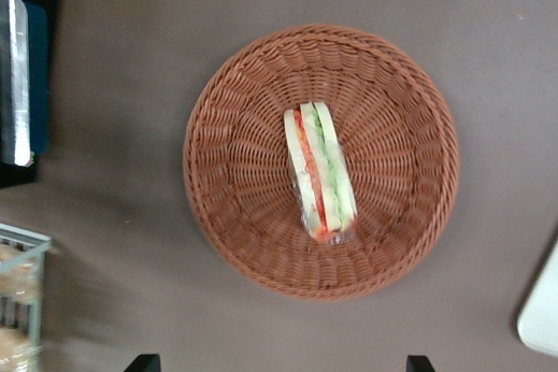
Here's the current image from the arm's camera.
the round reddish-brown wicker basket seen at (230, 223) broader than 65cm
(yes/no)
No.
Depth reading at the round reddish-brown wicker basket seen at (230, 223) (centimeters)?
Close to 49.7cm.
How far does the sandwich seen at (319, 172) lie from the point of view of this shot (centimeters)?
The camera is 40.5cm from the sandwich seen at (319, 172).
